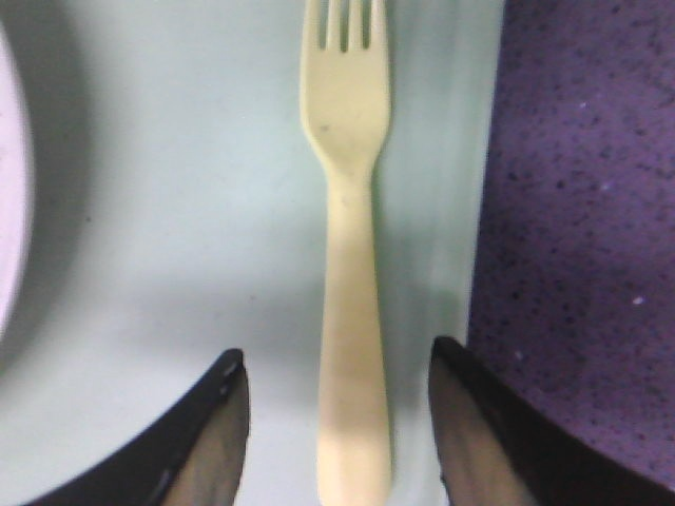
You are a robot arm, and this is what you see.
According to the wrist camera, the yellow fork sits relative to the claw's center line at 0.06m up.
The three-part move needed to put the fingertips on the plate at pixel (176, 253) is 0.05m to the left, 0.01m up and 0.04m forward.
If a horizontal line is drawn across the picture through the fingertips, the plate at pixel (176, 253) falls above it.
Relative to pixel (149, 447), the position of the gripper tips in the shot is higher.
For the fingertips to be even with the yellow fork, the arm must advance 0.05m.
